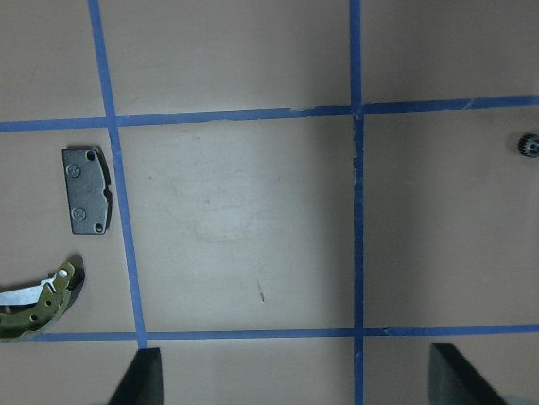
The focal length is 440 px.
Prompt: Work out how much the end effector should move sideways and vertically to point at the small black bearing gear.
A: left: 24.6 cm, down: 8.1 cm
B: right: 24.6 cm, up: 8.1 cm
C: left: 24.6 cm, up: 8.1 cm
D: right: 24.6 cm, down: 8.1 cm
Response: B

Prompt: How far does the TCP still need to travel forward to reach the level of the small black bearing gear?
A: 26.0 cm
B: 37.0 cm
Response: A

